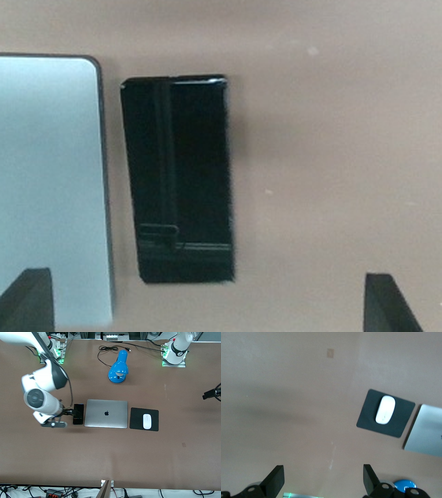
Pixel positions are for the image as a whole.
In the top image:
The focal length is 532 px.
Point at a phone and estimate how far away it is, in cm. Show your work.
Location: (178, 180)
Opposite edges: (130, 182), (230, 178)
Apparent span = √((230 − 130)² + (182 − 178)²) = 100 px
Physical span ≈ 7.0 cm
Distance = focal length × physical span ÷ apparent span = 532 × 7.0 ÷ 100 = 37.2 cm
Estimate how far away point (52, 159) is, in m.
0.364
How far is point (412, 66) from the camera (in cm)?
35.6
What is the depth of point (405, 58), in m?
0.355
